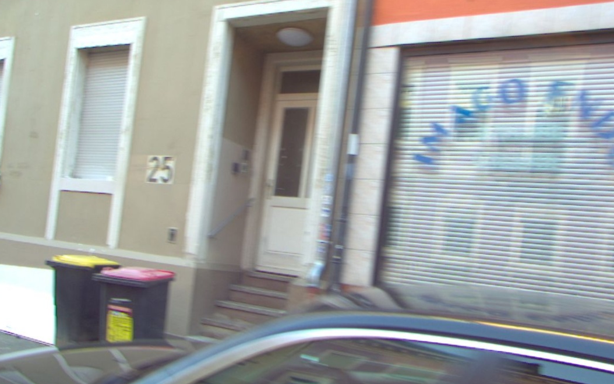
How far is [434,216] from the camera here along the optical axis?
5.42 meters

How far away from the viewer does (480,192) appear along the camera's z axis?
5.25 m

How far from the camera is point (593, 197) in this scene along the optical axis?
16.0 feet

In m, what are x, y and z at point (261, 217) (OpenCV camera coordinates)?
(-0.59, 0.31, 7.27)

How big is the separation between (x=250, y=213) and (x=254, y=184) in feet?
1.16

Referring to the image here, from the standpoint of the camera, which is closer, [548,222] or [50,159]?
[548,222]

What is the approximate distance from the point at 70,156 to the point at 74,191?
54 cm

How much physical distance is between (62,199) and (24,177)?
91 centimetres

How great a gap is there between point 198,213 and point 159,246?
65 centimetres

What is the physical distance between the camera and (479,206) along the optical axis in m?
5.24

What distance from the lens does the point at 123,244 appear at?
6.86 metres

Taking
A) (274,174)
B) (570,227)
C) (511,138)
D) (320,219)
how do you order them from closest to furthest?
(570,227) < (511,138) < (320,219) < (274,174)

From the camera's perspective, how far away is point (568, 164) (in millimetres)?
4940

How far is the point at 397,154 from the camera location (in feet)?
18.6

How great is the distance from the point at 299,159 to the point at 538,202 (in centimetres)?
382

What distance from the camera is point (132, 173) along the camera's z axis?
22.9 feet

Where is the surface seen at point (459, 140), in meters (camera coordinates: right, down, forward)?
(1.37, -0.44, 5.42)

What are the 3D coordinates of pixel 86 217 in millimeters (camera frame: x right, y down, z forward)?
(-2839, 313, 7220)

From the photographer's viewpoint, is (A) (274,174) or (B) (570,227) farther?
(A) (274,174)

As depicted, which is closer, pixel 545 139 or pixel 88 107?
pixel 545 139

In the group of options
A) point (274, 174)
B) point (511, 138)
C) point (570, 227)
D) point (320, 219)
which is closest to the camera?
point (570, 227)

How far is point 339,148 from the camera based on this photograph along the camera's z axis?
5.75m

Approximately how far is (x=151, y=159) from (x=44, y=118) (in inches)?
83.4
